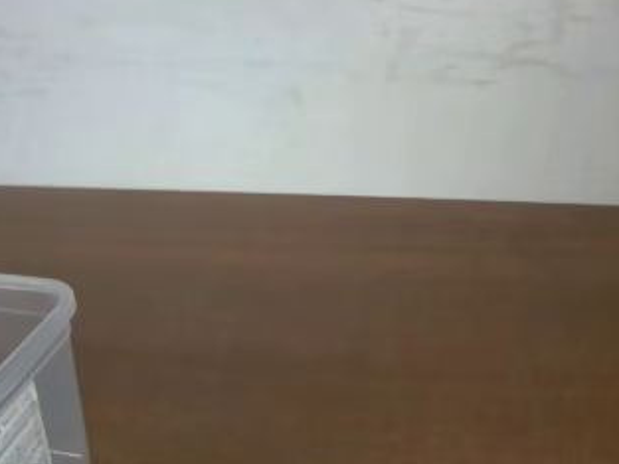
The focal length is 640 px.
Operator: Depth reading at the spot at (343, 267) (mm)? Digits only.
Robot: 506
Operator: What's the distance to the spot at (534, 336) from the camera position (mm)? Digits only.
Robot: 416
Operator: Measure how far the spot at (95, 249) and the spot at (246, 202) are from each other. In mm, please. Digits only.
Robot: 148
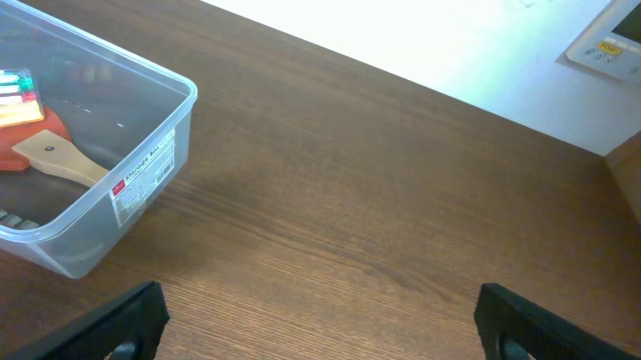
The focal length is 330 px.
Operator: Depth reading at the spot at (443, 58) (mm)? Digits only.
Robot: 585
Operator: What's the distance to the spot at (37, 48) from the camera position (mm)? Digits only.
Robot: 326
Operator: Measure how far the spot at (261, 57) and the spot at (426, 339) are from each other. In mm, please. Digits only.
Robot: 468
